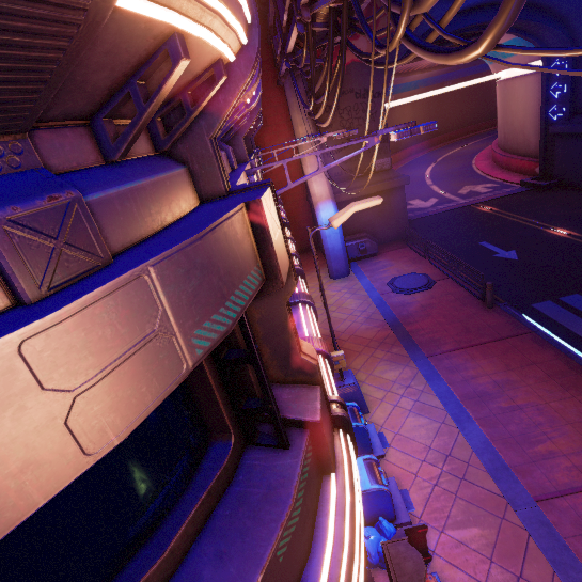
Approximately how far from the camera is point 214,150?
289 cm

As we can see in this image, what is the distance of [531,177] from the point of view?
1050 inches

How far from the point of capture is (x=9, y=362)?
46.4 inches

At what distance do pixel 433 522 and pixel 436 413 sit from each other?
2955 millimetres

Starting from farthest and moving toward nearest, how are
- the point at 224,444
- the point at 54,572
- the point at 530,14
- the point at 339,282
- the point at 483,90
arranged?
1. the point at 483,90
2. the point at 530,14
3. the point at 339,282
4. the point at 224,444
5. the point at 54,572

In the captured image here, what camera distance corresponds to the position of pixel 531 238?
18449 mm

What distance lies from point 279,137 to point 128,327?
22165 mm

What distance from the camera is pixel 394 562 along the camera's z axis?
5.35 m

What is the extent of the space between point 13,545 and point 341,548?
2.49m

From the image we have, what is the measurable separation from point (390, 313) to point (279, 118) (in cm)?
1415

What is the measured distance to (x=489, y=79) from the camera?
57421mm

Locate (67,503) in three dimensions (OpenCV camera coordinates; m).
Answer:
(-1.33, 1.25, 2.07)

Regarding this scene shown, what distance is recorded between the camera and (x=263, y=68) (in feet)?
64.4

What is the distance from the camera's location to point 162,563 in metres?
2.41

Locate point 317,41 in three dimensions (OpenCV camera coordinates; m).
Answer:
(0.99, -9.40, 12.31)

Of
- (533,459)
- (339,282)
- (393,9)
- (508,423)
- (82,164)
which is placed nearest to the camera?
(82,164)

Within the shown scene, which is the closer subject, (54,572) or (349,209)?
(54,572)

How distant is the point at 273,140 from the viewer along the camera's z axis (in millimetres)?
21353

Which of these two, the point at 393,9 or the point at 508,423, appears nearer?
the point at 393,9

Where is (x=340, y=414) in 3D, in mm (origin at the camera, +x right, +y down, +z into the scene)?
(584, 1475, 4232)

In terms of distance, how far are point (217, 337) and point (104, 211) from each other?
957mm

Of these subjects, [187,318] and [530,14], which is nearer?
[187,318]

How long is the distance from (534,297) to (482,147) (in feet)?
132
